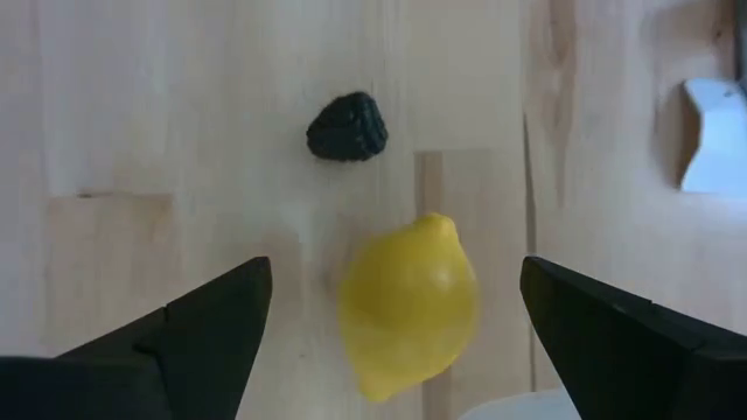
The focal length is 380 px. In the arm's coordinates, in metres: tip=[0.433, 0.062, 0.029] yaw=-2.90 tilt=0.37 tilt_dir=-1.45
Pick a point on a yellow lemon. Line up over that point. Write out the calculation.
Yellow lemon: at (409, 287)
Spot straight below the gripper: (407, 272)
Error right in the picture ≈ 0.000 m
Error up in the picture ≈ -0.004 m
Picture right, in the arm's axes = (cos(yaw), sin(yaw)) = (cos(-2.90), sin(-2.90)) = (-0.971, -0.239)
Picture up, in the arm's axes = (-sin(yaw), cos(yaw)) = (0.239, -0.971)
Move = error right * picture right + error up * picture up = 0.000 * (-0.971, -0.239) + (-0.004) * (0.239, -0.971) = (-0.001, 0.004) m
Goal = tip + move = (0.433, 0.062) + (-0.001, 0.004) = (0.432, 0.066) m
Distance to move = sqrt((-0.001)^2 + 0.004^2) = 0.004 m
Lined up before moving (within 0.02 m)? 0.004 < 0.02, so yes
